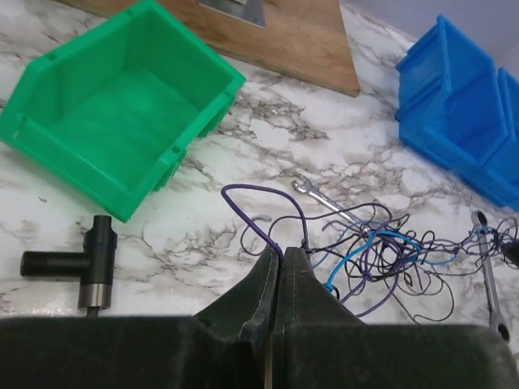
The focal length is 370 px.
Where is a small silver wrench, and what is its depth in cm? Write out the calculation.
Location: (302, 186)
Edges: (296, 180), (352, 224)
Apparent size = √((352 - 296)² + (224 - 180)²) = 71 px
True size ≈ 9.5 cm
Distance from the camera = focal length · true size / apparent size = 370 · 9.5 / 71 = 49.5 cm
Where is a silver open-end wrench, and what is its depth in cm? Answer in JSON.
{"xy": [479, 219], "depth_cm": 65.3}
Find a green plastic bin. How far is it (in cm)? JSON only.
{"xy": [108, 109], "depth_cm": 36.4}
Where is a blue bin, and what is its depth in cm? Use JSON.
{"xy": [450, 114], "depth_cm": 73.6}
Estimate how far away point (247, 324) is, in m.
0.07
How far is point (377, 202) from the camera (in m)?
0.54
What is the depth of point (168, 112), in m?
0.40
